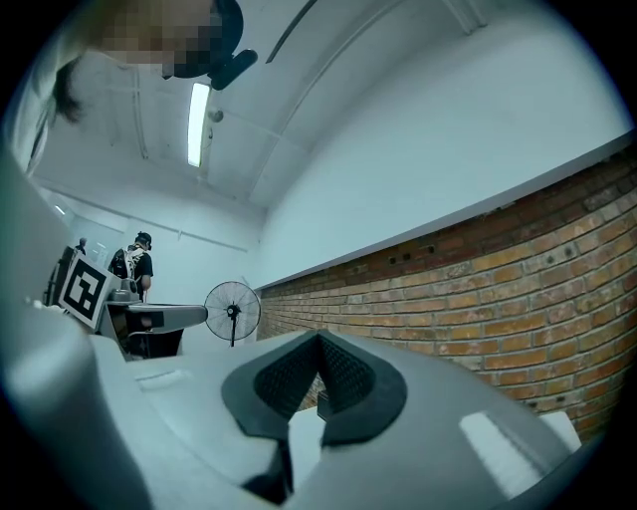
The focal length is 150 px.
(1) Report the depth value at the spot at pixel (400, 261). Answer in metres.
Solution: The camera is 0.7 metres from the spot at pixel (400, 261).
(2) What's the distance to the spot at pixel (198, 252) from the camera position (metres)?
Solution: I'd estimate 2.2 metres.
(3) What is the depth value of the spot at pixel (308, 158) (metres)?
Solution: Approximately 1.9 metres.
